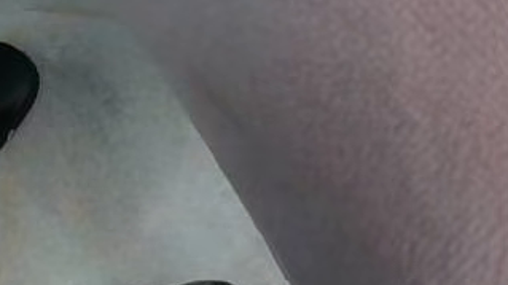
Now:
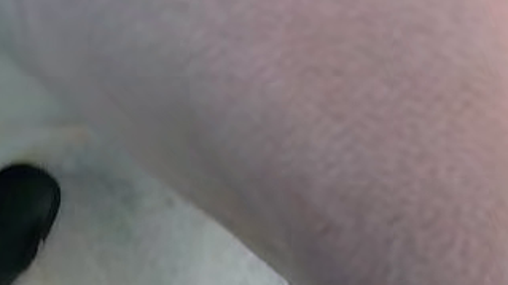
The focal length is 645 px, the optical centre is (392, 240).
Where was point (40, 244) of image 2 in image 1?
[10, 132]
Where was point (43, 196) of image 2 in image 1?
[21, 83]
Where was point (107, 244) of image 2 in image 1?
[81, 145]
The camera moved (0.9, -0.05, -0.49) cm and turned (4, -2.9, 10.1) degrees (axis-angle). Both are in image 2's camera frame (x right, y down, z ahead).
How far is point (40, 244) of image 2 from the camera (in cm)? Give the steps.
Same point in image 1: (10, 132)
Lens distortion: small
Without the rotation = (10, 132) rotated by (-4, 2.9, -10.1) degrees = (46, 243)
Parallax in x = 46 - 40 = 6 px, too small to triangulate
Depth by eye: about 60.0 cm
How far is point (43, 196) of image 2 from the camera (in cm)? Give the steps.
Same point in image 1: (21, 83)
Lens distortion: small
Without the rotation = (21, 83) rotated by (-4, 2.9, -10.1) degrees = (50, 195)
Parallax in x = 50 - 43 = 7 px, too small to triangulate
Depth by eye: about 58.7 cm
